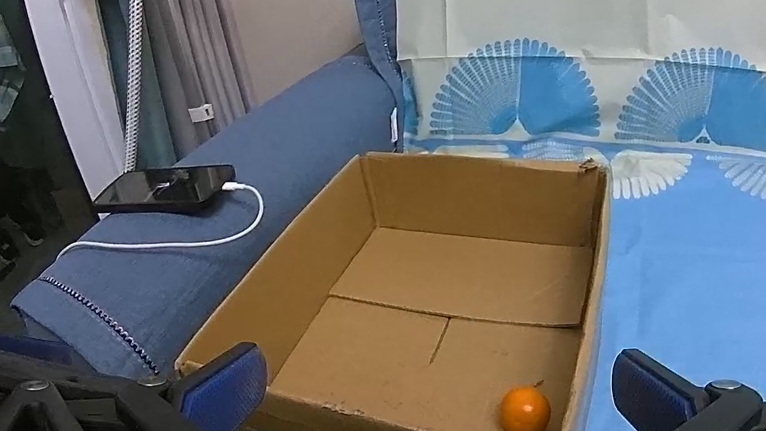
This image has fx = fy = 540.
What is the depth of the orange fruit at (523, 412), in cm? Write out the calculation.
Physical size ≈ 3.7 cm
Opposite edges: (499, 412), (550, 412)
Size in the image = 550 - 499 = 51 px
Distance from the camera = focal length * physical size / size in the image = 540 * 3.7 / 51 = 39.2 cm
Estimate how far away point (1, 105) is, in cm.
110.1
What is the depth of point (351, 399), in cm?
43.5
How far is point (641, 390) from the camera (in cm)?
11.1
